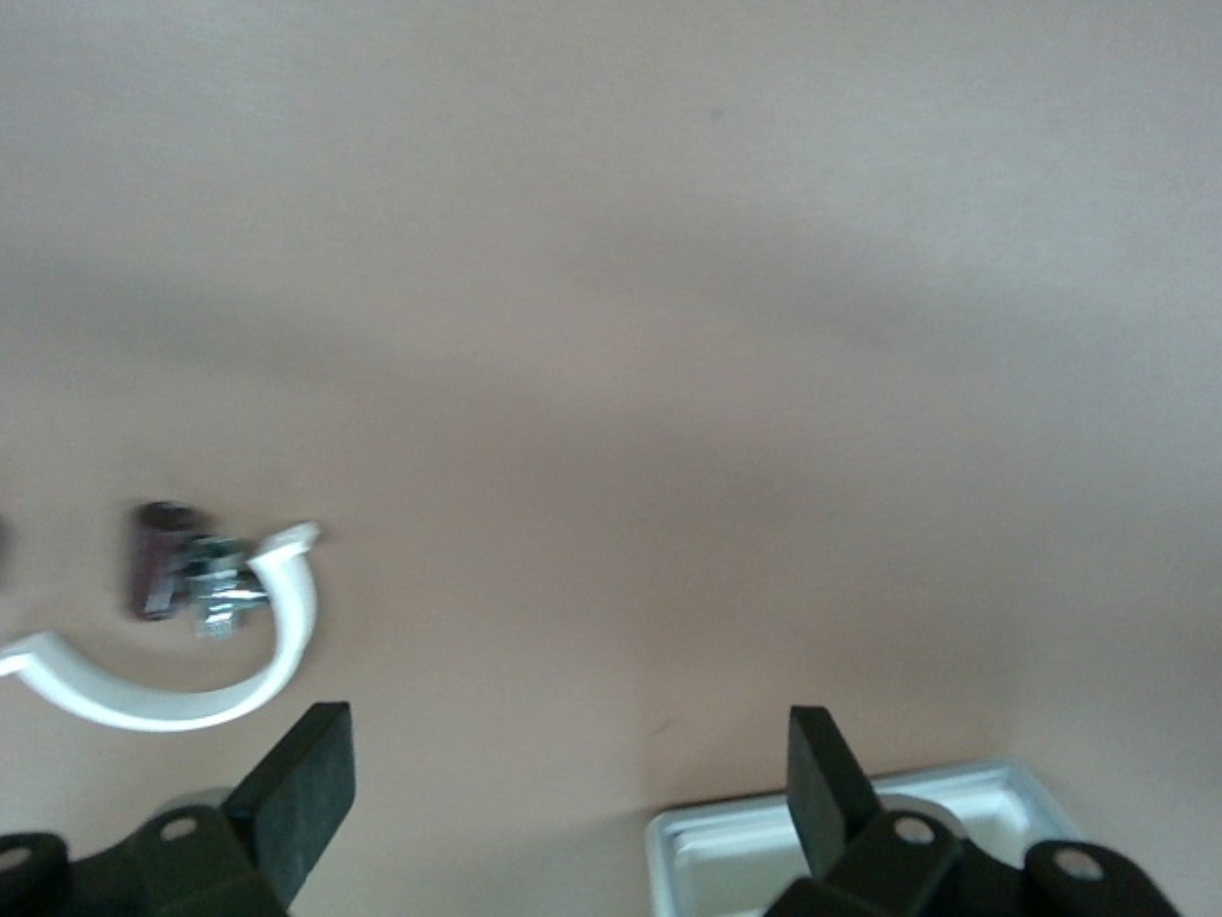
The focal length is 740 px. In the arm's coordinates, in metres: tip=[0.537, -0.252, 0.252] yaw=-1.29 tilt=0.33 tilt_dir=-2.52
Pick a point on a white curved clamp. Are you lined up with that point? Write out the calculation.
White curved clamp: pixel (44, 660)
Spot straight below the gripper: (541, 400)
Offset right in the image ≈ -0.291 m
Offset up in the image ≈ -0.137 m
Image right, in the arm's axes = (cos(yaw), sin(yaw)) = (cos(-1.29), sin(-1.29)) = (0.277, -0.961)
Image up, in the arm's axes = (-sin(yaw), cos(yaw)) = (0.961, 0.277)
Move = offset right · image right + offset up · image up = -0.291 · (0.277, -0.961) + (-0.137) · (0.961, 0.277) = (-0.212, 0.242) m
Goal = tip + move = (0.537, -0.252) + (-0.212, 0.242) = (0.325, -0.010) m
Distance to move = √((-0.212)² + 0.242²) = 0.322 m
Lined up (within 0.02 m)? 0.322 ≥ 0.02, so no
